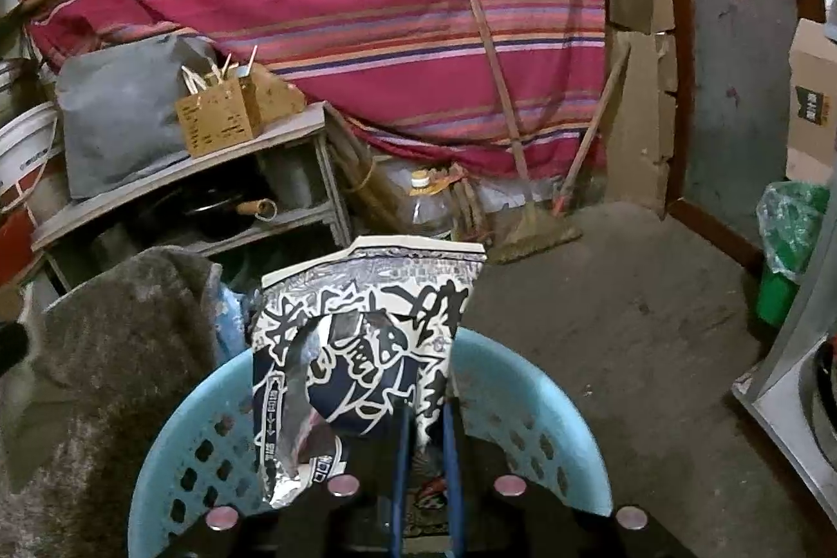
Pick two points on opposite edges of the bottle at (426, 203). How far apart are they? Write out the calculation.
True span ≈ 11.3 cm
Opposite edges: (407, 203), (450, 205)
Apparent span = √((450 − 407)² + (205 − 203)²) = 43 px
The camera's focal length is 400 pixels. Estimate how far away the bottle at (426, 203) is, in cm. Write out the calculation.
Distance from the camera = focal length × true span / apparent span = 400 × 11.3 / 43 = 105.1 cm
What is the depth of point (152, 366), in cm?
27.1
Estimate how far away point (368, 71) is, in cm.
95.0
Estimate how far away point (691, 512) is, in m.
0.524
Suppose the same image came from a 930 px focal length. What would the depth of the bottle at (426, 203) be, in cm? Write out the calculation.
Distance from the camera = focal length × true span / apparent span = 930 × 11.3 / 43 = 244.4 cm
